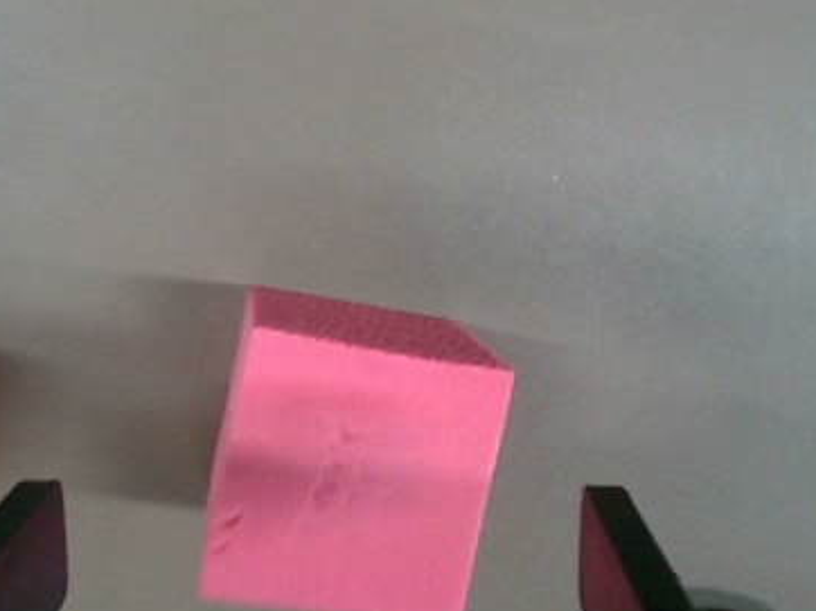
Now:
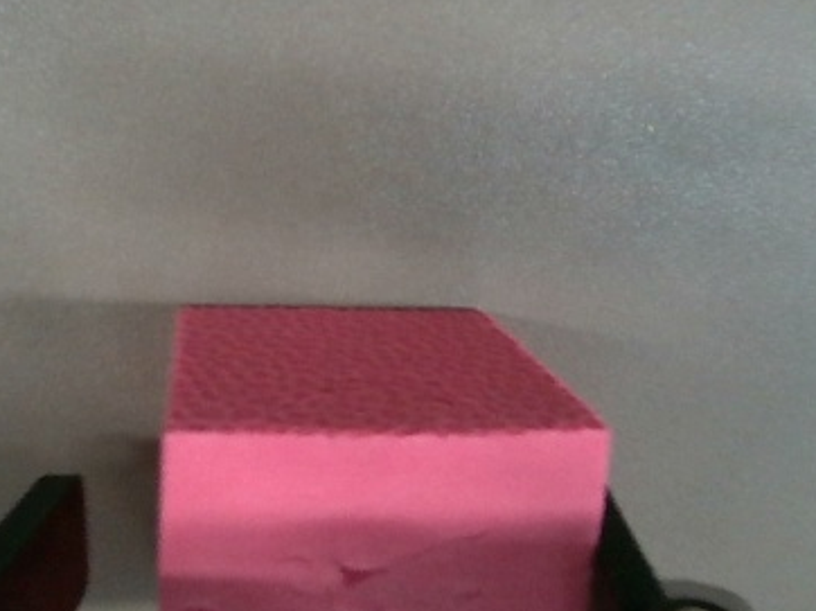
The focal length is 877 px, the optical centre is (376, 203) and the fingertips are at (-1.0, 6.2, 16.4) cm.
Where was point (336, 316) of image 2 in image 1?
[359, 308]
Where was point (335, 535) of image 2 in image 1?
[341, 408]
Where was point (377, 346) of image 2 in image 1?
[382, 321]
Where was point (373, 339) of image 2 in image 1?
[380, 318]
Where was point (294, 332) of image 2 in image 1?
[331, 307]
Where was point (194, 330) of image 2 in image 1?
[265, 296]
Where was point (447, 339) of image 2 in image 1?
[427, 327]
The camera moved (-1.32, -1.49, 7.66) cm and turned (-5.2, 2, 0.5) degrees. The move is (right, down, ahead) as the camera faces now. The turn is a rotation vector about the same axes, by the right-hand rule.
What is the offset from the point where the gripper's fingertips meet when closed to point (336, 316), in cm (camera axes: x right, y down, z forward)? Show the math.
Same point in image 1: (359, 308)
Lens distortion: small
Without the rotation = (359, 308) rotated by (5.2, -2, -0.5) degrees = (329, 228)
Shift in y = 228 - 316 = -88 px
Pixels from centre = 228 - 203 = 25 px
Depth = (focal length × move down - pixels from centre × move ahead) / shift = (877 × (-1.49) - 25 × 7.66) / (-88) = (-1306.73 - 191.5) / (-88) = -1498.23 / (-88) = 17.0 cm
Right of the camera = (x - centre x) × depth / focal length = (336 - 376) × 17.0 / 877 = -0.8 cm
Down from the camera = (y - centre y) × depth / focal length = (316 - 203) × 17.0 / 877 = 2.2 cm
Offset = (right, down, depth) - fingertips = (-0.8, 2.2, 17.0) - (-1.0, 6.2, 16.4) = (0.2, -4.0, 0.6) cm
Between the fingers? no
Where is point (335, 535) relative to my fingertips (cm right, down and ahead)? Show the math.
Same point in image 1: (341, 408)
Lens distortion: small
Without the rotation = (341, 408) rotated by (5.2, -2, -0.5) degrees = (313, 326)
Shift in y = 326 - 535 = -209 px
Pixels from centre = 326 - 203 = 123 px
Depth = (focal length × move down - pixels from centre × move ahead) / shift = (877 × (-1.49) - 123 × 7.66) / (-209) = (-1306.73 - 942.18) / (-209) = -2248.91 / (-209) = 10.8 cm
Right of the camera = (x - centre x) × depth / focal length = (335 - 376) × 10.8 / 877 = -0.5 cm
Down from the camera = (y - centre y) × depth / focal length = (535 - 203) × 10.8 / 877 = 4.1 cm
Offset = (right, down, depth) - fingertips = (-0.5, 4.1, 10.8) - (-1.0, 6.2, 16.4) = (0.5, -2.1, -5.6) cm
Between the fingers? no
